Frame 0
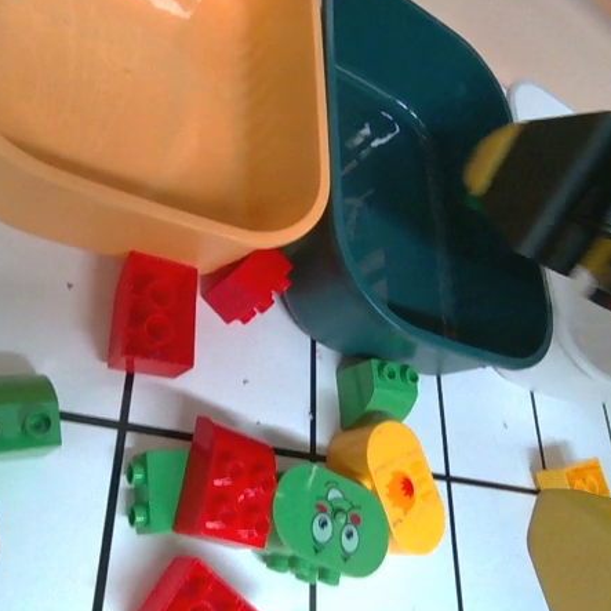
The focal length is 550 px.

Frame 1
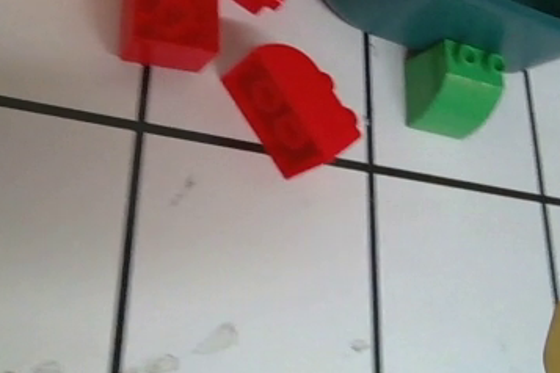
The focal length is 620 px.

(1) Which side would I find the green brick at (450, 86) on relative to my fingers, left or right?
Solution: right
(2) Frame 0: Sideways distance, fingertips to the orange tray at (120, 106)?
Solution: 7.2 cm to the left
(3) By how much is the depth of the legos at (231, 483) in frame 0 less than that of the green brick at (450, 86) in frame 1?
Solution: 4.9 cm
